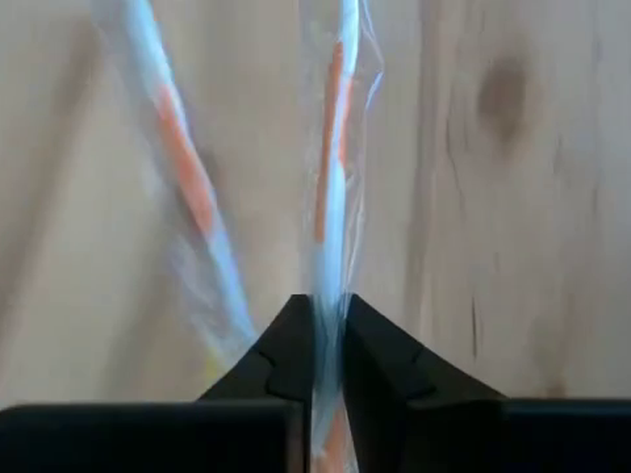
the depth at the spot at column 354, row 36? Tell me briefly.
Seen from the camera, the spot at column 354, row 36 lies at a depth of 16.5cm.
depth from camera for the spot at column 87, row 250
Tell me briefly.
In camera coordinates, the spot at column 87, row 250 has a depth of 13.9cm.
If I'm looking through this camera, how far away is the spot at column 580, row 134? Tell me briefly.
The spot at column 580, row 134 sits 15.4cm from the camera.
